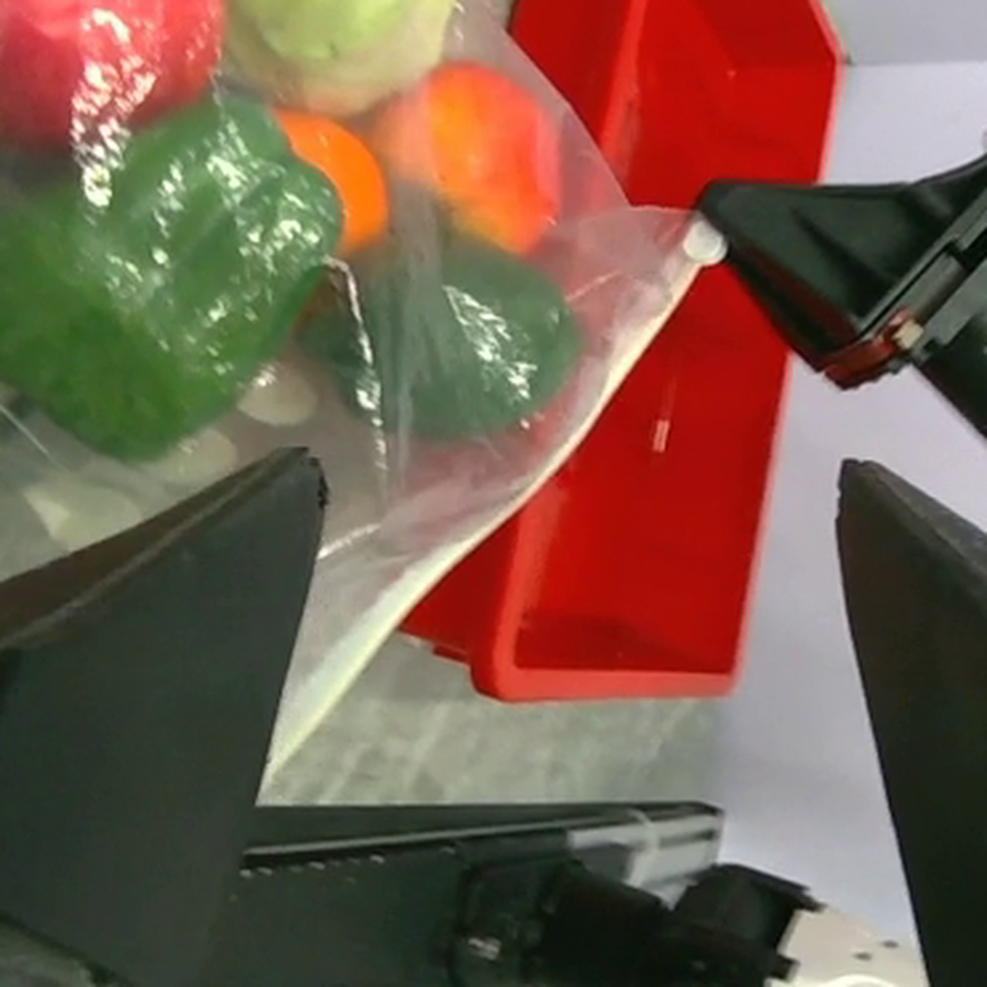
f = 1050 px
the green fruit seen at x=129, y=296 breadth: 8.1cm
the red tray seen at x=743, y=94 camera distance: 72.4cm
